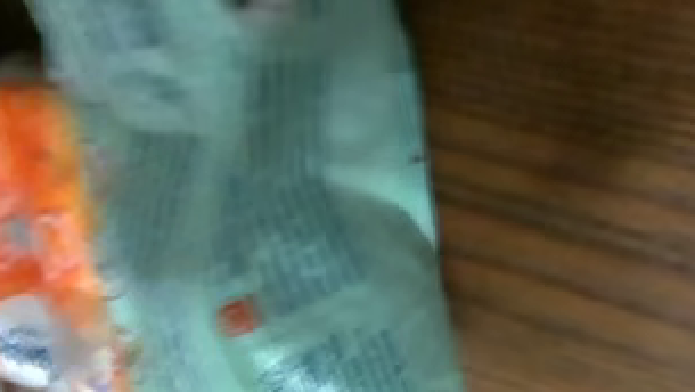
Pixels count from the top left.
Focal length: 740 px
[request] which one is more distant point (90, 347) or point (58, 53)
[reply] point (90, 347)
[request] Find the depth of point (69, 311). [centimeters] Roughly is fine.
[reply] 16
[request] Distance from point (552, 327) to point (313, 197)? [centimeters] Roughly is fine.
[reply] 5
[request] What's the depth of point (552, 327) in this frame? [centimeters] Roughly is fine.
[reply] 14
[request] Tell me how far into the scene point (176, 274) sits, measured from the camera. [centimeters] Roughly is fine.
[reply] 12
